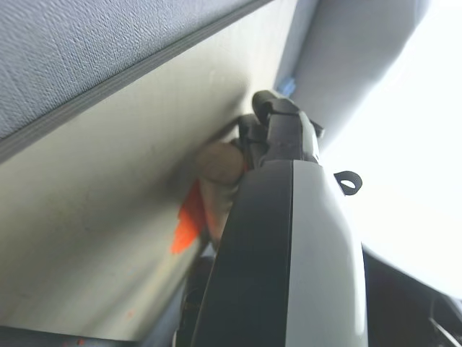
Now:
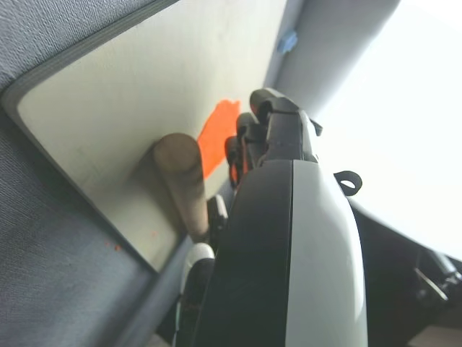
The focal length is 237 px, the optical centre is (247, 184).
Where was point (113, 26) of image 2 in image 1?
[29, 124]
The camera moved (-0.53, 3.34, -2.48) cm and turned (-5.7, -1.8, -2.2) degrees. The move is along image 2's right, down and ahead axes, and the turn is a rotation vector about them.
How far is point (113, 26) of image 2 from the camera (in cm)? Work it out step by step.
In image 1: (29, 124)
Lens distortion: small
Corrected for the turn = (29, 124) rotated by (5.7, 1.8, 2.2) degrees = (39, 92)
Parallax in x = 39 - 113 = -74 px
Pixels from centre = 39 - 247 = -208 px
Depth = (focal length × move right - pixels from centre × move ahead) / parallax = (237 × (-0.53) - (-208) × (-2.48)) / (-74) = (-125.61 - 515.84) / (-74) = -641.45 / (-74) = 8.7 cm
